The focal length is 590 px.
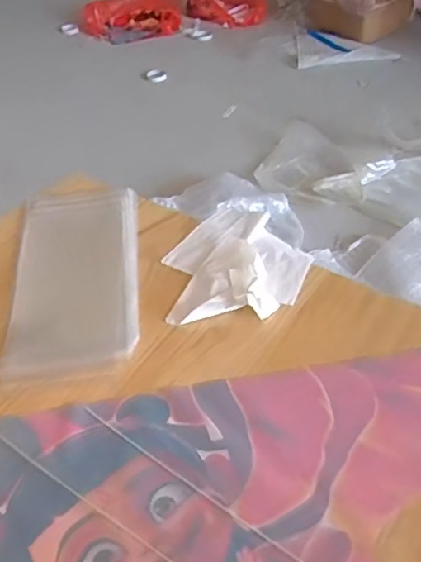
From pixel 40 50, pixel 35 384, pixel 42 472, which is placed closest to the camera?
pixel 42 472

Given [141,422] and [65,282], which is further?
[65,282]

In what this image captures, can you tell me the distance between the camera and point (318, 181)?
1740mm

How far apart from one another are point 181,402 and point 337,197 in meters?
1.142

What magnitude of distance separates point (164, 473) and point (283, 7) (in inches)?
88.69

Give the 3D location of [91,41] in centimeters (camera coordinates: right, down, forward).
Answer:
(-49.1, -98.5, 245.3)

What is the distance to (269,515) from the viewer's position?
535 millimetres

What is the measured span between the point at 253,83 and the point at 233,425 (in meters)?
1.777

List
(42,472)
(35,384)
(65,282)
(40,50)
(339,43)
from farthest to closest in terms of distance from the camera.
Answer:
(40,50) > (339,43) > (65,282) > (35,384) > (42,472)

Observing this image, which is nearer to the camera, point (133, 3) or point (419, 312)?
point (419, 312)

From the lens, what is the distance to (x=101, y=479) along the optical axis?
564 mm

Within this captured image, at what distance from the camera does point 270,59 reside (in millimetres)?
2149

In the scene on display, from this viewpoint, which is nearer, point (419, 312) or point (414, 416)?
point (414, 416)

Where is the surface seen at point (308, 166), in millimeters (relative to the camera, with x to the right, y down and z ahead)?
(286, -334, 1722)

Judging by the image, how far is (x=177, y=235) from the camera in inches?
32.42

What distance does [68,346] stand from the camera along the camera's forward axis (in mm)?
681

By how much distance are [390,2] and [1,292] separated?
5.889ft

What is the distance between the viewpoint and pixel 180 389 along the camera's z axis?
24.90 inches

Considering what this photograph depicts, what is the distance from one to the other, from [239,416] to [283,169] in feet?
4.136

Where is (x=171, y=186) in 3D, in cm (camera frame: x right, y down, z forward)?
(-11.5, -28.0, 175.9)

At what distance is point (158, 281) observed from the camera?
75.4cm

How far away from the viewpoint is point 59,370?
0.660 meters

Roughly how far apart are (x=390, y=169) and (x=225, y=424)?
3.903 feet
